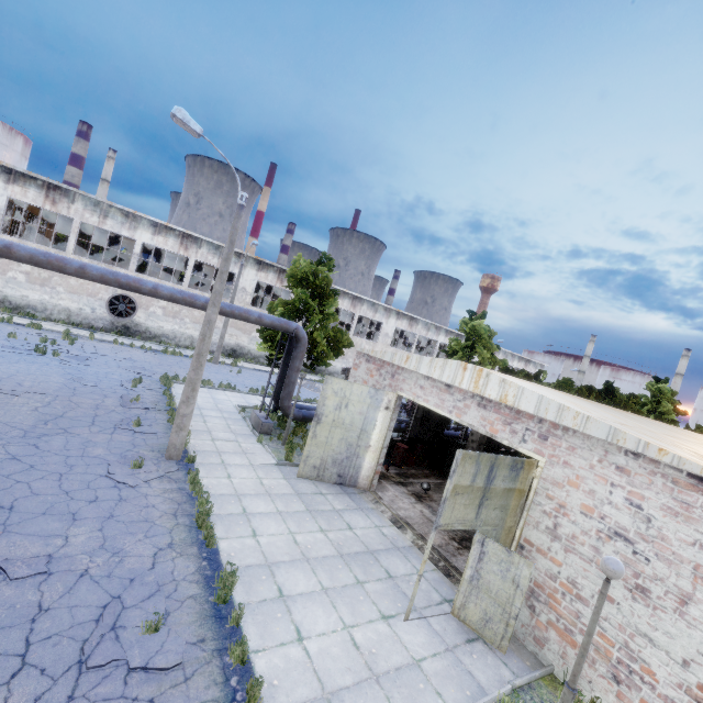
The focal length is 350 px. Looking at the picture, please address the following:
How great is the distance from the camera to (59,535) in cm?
719

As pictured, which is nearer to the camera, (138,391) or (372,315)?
(138,391)

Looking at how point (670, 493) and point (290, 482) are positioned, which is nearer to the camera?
point (670, 493)

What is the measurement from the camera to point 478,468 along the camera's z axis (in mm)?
7617

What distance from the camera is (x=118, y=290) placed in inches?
1125

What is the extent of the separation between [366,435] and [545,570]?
21.8 ft

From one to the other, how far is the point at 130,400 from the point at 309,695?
13539 mm

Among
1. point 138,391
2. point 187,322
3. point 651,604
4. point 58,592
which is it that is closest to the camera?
point 58,592

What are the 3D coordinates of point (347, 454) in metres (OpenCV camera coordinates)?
(-0.14, 3.79, 12.96)

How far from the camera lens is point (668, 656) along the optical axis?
20.0 ft

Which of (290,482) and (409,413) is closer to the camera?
(290,482)

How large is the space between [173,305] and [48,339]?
1029 cm

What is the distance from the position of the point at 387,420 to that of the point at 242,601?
296 inches

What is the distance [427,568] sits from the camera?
974cm

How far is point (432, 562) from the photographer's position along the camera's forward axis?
10.1 m

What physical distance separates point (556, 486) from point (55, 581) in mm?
10138

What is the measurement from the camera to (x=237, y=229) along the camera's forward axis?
11219mm

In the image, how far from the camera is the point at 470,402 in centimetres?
1045

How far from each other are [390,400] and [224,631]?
840 cm

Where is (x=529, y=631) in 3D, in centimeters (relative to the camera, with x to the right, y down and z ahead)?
(401, 628, 790)

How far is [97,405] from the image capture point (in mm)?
14047

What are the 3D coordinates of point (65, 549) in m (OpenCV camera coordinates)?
(-5.60, 3.88, 6.88)

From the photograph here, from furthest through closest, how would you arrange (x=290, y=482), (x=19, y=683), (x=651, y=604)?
1. (x=290, y=482)
2. (x=651, y=604)
3. (x=19, y=683)
